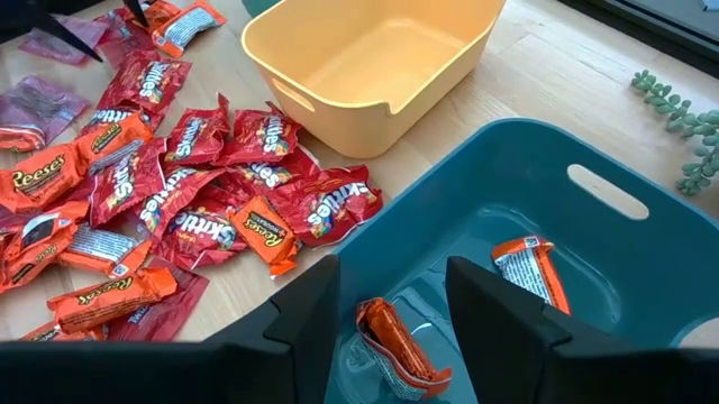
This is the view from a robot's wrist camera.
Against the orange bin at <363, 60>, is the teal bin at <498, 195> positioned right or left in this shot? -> Right
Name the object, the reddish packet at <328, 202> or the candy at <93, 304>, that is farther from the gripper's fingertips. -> The candy
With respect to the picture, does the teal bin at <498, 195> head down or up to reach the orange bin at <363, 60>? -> Up
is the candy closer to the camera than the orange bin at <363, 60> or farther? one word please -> Closer
